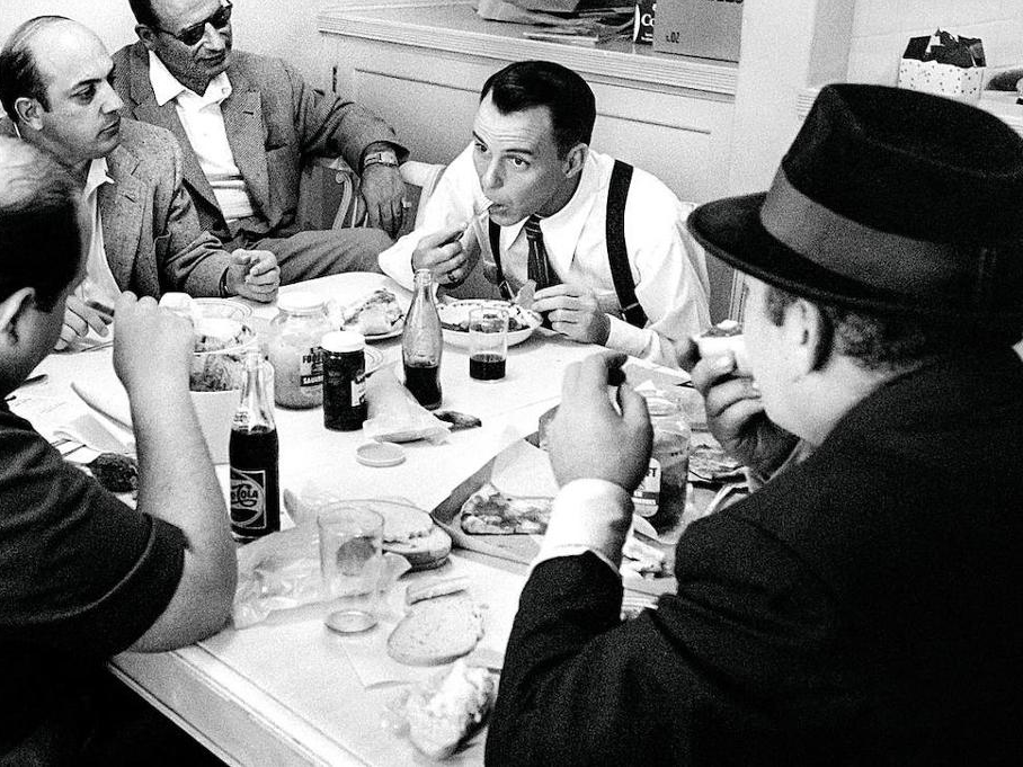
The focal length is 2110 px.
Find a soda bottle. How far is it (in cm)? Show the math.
Pixel: (254, 456)
Edges: (254, 349), (254, 536)
Span in pixels = 536 − 349 = 187 px
True span ≈ 23.3 cm
Distance = focal length × true span ÷ span in pixels = 2110 × 23.3 ÷ 187 = 262.9 cm
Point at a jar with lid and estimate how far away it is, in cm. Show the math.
Pixel: (665, 465)
Edges: (659, 531), (670, 399)
Span in pixels = √((670 − 659)² + (531 − 399)²) = 132 px
True span ≈ 16.7 cm
Distance = focal length × true span ÷ span in pixels = 2110 × 16.7 ÷ 132 = 266.9 cm
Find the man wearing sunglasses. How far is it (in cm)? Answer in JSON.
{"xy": [250, 127], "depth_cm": 466.9}
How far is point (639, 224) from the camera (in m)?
3.614
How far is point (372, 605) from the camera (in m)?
2.478
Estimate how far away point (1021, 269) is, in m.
2.100
